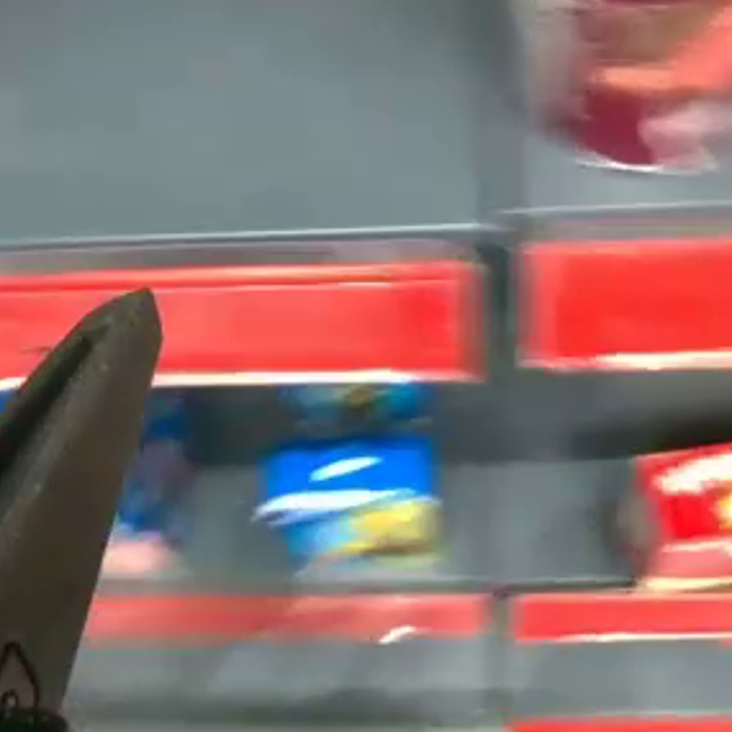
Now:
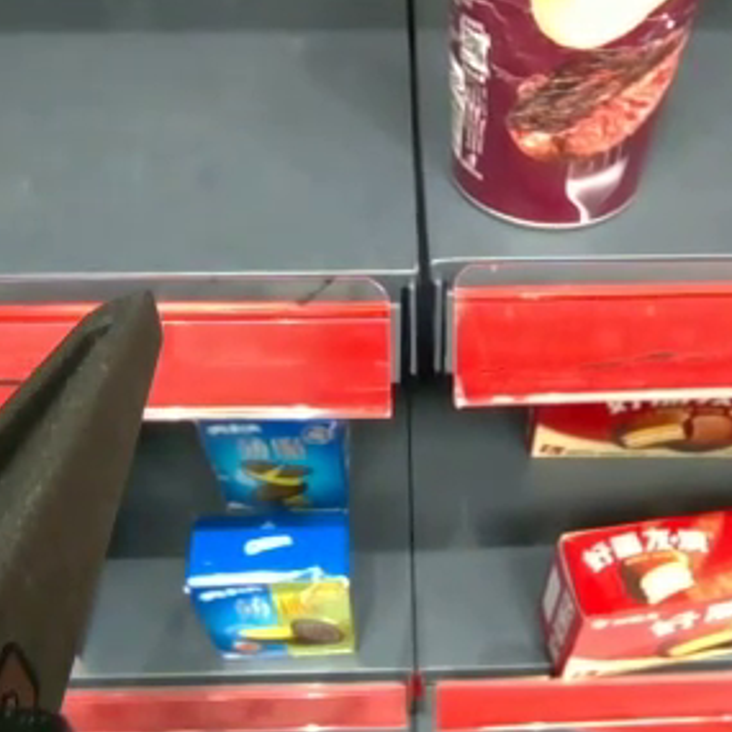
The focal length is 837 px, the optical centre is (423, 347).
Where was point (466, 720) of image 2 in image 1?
[545, 631]
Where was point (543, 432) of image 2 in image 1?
hidden
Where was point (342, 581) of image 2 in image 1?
[424, 500]
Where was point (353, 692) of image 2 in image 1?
[434, 602]
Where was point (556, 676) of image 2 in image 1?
[635, 591]
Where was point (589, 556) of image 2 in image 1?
[669, 480]
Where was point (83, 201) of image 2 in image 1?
[136, 146]
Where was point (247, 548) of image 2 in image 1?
[327, 471]
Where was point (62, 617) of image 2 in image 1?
on the gripper
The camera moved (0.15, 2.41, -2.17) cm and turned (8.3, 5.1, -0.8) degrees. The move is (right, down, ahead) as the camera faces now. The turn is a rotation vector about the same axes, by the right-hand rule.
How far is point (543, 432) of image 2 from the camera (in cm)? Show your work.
Match in image 1: hidden, so can't triangulate
Depth ≈ 65.9 cm
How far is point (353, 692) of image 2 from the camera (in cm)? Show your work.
Match in image 1: (434, 602)
Lens distortion: small
Corrected for the turn = (434, 602) rotated by (-8.3, -5.1, 0.8) degrees = (353, 742)
Parallax in y = 742 − 692 = 50 px
Pixels from centre = 742 − 347 = 395 px
Depth = (focal length × move down − pixels from centre × move ahead) ÷ parallax = (837 × 2.41 − 395 × (-2.17)) ÷ 50 = (2017.17 − (-857.15)) ÷ 50 = 2874.32 ÷ 50 = 57.5 cm
